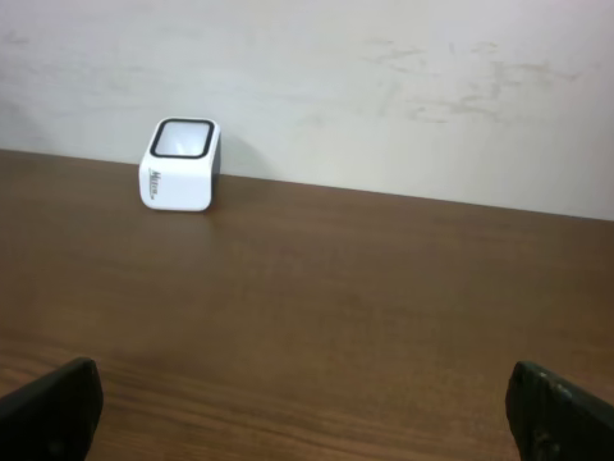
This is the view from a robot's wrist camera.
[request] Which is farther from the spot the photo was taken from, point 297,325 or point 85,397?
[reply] Point 297,325.
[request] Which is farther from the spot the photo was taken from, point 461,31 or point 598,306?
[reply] Point 461,31.
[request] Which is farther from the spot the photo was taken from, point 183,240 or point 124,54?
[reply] Point 124,54.
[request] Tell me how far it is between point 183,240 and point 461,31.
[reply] About 43.0cm.
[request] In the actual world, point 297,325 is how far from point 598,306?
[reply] About 31.0cm.
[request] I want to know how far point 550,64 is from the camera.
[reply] About 52.4cm.
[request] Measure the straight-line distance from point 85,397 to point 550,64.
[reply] About 61.4cm.
